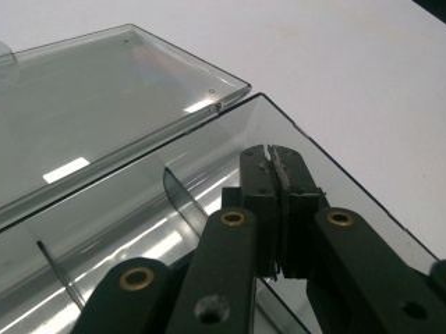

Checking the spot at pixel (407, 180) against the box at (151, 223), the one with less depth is the box at (151, 223).
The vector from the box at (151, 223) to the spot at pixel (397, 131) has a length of 20.8 cm.
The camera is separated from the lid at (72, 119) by 17.8 cm.
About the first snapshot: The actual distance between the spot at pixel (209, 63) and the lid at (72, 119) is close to 10.7 cm.
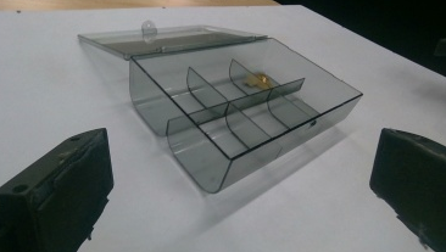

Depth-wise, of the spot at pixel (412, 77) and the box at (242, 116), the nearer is the box at (242, 116).
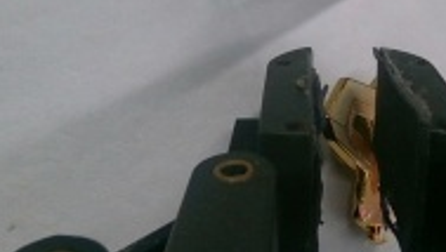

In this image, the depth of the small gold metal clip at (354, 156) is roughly 9.6 cm.
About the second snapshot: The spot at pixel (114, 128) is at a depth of 20.5 cm.
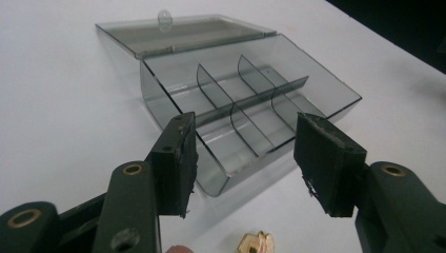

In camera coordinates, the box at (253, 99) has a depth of 22.5 cm.
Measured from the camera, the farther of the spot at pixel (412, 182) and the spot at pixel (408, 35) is the spot at pixel (408, 35).
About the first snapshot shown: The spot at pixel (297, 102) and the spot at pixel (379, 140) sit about 7.1 cm from each other.
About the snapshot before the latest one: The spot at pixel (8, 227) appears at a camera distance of 9.6 cm.
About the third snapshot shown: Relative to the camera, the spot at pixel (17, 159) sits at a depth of 9.9 cm.
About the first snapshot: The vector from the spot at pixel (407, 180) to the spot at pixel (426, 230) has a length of 3.9 cm.
